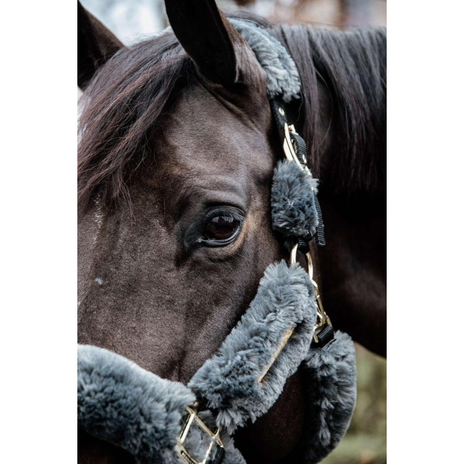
Measured across, the grey fluffy fur seen at 259,348 comes to 0.074 m.
Seen from the camera, the black webbing strap seen at 300,154 lies at a depth of 0.769 m.
The true length of the grey fluffy fur seen at 259,348, not its pixel size, is 0.176 m.
The distance between the lens and the grey fluffy fur seen at 259,348 is 0.692 m.
Going straight from the black webbing strap seen at 300,154 to the grey fluffy fur seen at 259,348 covers 0.221 m.
